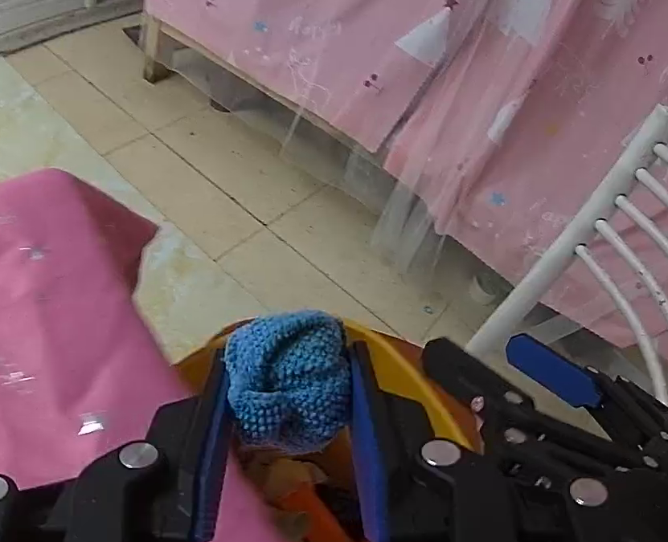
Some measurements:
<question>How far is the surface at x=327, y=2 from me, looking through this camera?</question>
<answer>Roughly 107.9 centimetres.</answer>
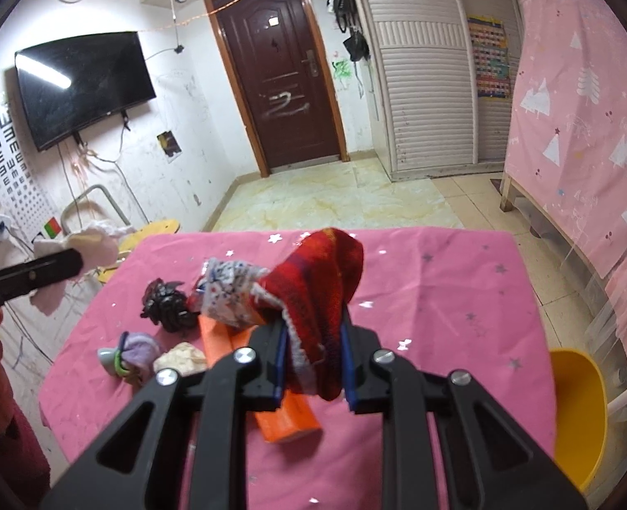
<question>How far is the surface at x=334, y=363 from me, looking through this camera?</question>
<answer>Roughly 9.6 centimetres.</answer>
